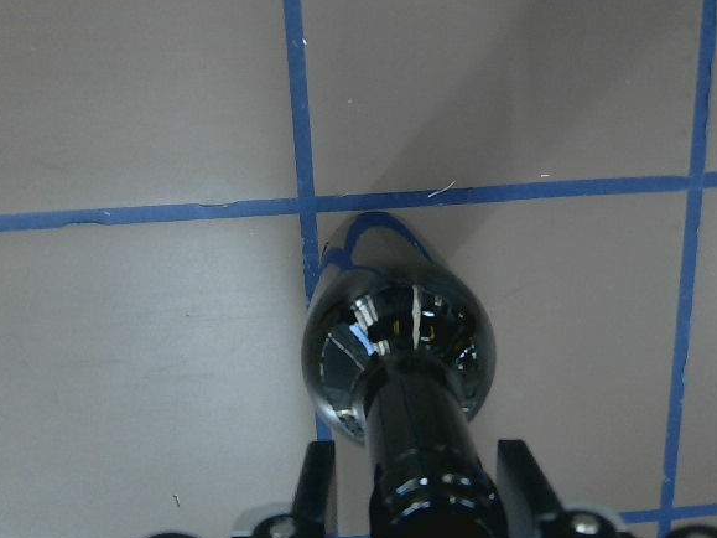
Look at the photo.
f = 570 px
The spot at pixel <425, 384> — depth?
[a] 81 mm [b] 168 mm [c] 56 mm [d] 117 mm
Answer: [b]
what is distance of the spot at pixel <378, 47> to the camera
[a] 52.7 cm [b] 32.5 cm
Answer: [b]
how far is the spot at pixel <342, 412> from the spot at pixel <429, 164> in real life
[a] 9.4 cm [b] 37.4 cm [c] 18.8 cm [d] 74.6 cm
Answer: [c]
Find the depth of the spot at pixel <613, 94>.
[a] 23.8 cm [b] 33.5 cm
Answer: [b]
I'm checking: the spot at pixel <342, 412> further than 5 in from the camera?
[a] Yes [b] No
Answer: [a]
